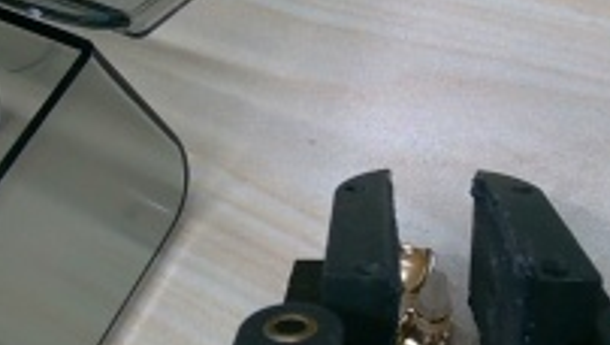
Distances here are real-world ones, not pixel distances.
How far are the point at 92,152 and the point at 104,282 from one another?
2.7 centimetres

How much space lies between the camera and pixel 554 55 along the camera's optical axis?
13.0cm

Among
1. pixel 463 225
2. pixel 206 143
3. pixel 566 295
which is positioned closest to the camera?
pixel 566 295

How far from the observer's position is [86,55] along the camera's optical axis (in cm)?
10.4

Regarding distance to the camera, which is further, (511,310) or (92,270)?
(92,270)

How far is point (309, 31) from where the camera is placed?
0.500ft

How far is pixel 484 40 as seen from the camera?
136 mm

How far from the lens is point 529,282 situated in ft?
0.226

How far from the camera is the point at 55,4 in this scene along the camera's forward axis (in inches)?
4.33

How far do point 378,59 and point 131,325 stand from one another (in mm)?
75

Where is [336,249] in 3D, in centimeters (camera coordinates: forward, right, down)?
(7.9, 0.4, 0.9)

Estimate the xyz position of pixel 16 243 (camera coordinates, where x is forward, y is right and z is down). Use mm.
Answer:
(105, -43, 11)

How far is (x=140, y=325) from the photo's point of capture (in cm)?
13.2

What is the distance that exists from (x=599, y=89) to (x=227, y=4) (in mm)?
90

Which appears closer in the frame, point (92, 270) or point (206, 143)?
point (92, 270)

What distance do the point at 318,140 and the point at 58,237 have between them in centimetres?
5.3

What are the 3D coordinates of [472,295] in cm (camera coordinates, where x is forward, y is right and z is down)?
(10.9, 2.9, 2.1)

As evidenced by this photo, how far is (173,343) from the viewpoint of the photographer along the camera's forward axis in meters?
0.128

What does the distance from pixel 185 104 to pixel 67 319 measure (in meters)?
0.055

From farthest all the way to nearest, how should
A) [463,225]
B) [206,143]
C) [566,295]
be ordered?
1. [206,143]
2. [463,225]
3. [566,295]

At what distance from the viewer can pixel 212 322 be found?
128 millimetres
